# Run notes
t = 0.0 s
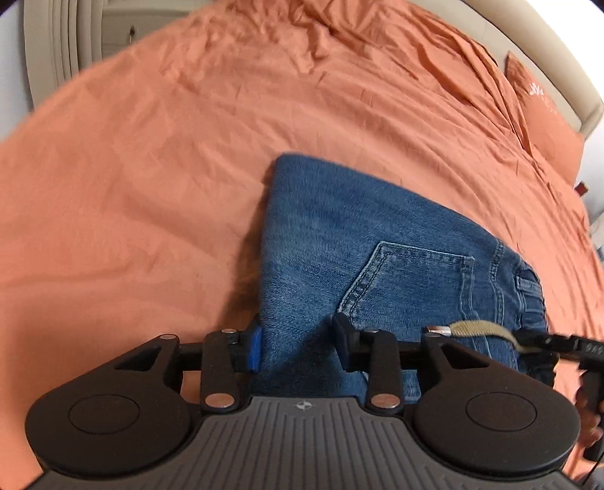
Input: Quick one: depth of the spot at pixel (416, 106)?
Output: 17.8 inches
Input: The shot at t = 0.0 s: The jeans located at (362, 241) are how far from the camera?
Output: 7.9 inches
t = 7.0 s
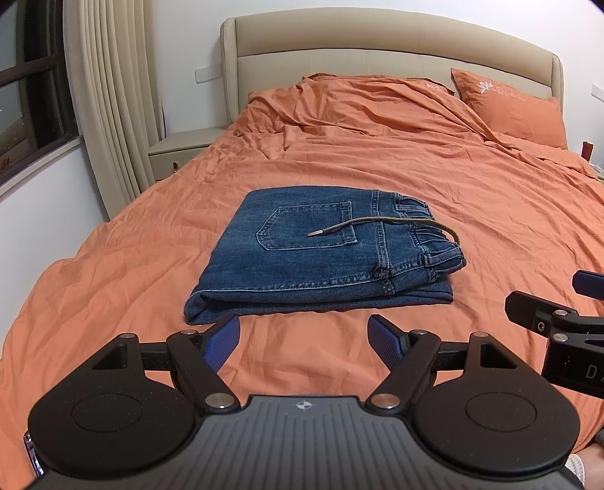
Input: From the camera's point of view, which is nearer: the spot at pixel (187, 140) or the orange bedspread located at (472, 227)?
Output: The orange bedspread located at (472, 227)
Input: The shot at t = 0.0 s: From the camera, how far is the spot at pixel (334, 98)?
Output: 12.9 inches
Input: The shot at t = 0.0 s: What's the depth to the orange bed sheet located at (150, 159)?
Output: 8.5 inches
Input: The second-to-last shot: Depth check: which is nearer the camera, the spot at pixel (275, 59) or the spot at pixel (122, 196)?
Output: The spot at pixel (122, 196)
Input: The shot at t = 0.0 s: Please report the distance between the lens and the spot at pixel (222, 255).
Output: 7.6 inches
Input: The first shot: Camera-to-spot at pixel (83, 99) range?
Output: 8.5 inches
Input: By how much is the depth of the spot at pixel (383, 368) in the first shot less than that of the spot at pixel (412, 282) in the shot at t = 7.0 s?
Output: 10.5 inches
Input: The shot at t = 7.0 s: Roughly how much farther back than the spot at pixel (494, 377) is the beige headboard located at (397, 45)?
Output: 37.3 inches
